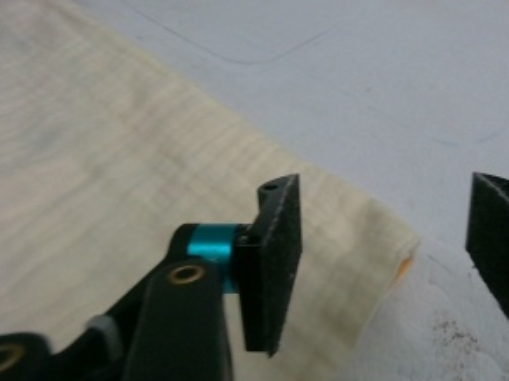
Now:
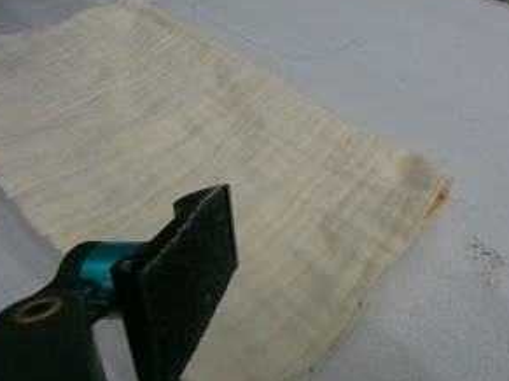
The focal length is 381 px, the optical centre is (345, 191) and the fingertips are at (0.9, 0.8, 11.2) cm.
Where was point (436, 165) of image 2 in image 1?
[397, 224]
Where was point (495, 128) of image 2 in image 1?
[475, 154]
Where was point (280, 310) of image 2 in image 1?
out of view
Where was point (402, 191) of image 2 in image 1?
[353, 262]
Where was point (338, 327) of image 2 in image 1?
out of view
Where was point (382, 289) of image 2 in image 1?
out of view
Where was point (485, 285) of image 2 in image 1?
out of view
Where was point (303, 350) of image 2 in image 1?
out of view
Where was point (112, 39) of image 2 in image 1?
[4, 41]
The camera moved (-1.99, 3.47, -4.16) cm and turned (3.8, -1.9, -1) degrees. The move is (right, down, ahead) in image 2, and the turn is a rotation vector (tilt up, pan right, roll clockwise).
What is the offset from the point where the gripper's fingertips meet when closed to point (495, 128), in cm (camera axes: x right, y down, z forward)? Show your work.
Same point in image 1: (475, 154)
Lens distortion: small
Corrected for the turn = (475, 154) rotated by (-3.8, 1.9, 1) degrees = (489, 181)
Disparity in y = 181 - 128 = 53 px
Pixels from centre = 181 - 191 = -10 px
Depth = (focal length · move down - pixels from centre · move ahead) / disparity = (381 · 3.47 - (-10) · (-4.16)) / 53 = (1322.07 - 41.6) / 53 = 1280.47 / 53 = 24.2 cm
Right of the camera = (x - centre x) · depth / focal length = (495 - 345) · 24.2 / 381 = 9.5 cm
Down from the camera = (y - centre y) · depth / focal length = (128 - 191) · 24.2 / 381 = -4.0 cm
From the fingertips = (right, down, depth) - fingertips = (9.5, -4.0, 24.2) - (0.9, 0.8, 11.2) = (8.6, -4.8, 13.0) cm
Between the fingers? no
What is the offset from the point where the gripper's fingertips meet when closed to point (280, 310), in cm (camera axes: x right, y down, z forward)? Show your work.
Same point in image 1: out of view, so can't triangulate
Depth by eye ≈ 14.5 cm
Right of the camera = (x - centre x) · depth / focal length = (280 - 345) · 14.5 / 381 = -2.5 cm
Down from the camera = (y - centre y) · depth / focal length = (310 - 191) · 14.5 / 381 = 4.5 cm
From the fingertips = (right, down, depth) - fingertips = (-2.5, 4.5, 14.5) - (0.9, 0.8, 11.2) = (-3.4, 3.7, 3.3) cm
Between the fingers? no
